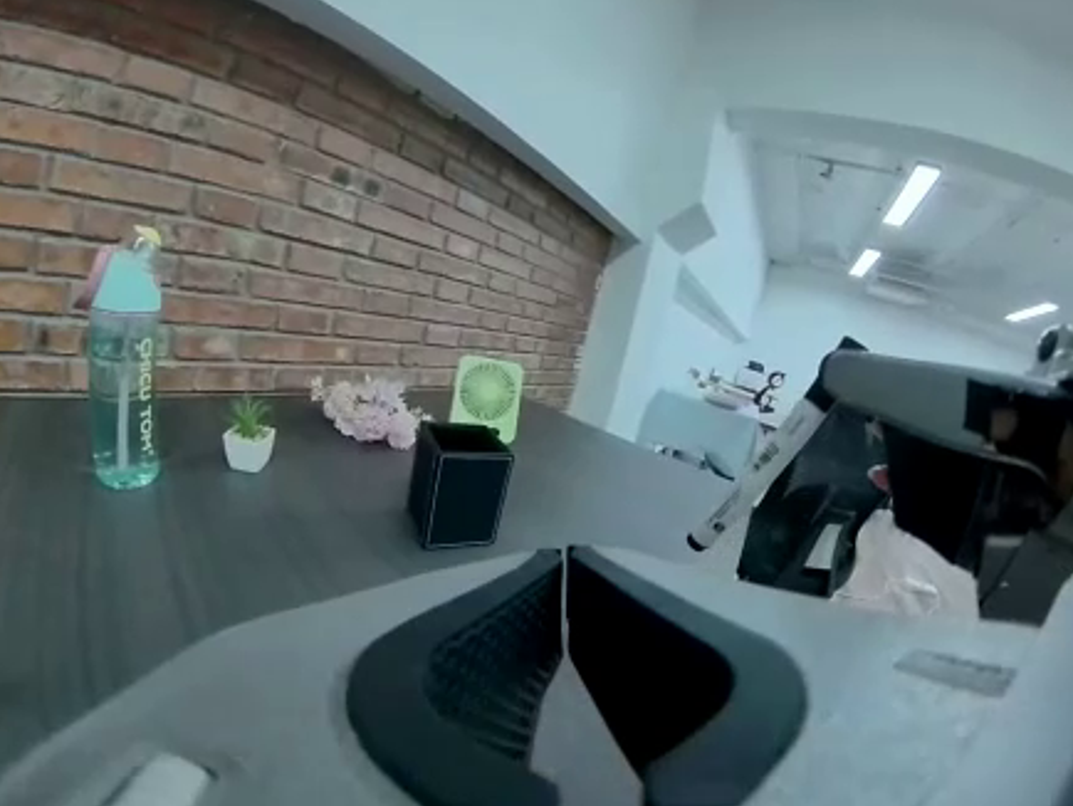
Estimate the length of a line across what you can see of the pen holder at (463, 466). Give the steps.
True size ~ 13.8 cm
Edges: (451, 544), (468, 426)
Size in pixels = sqrt((468 - 451)**2 + (544 - 426)**2) = 119 px
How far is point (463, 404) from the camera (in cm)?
70.7
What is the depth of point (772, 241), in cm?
478.4
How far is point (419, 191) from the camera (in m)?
0.780
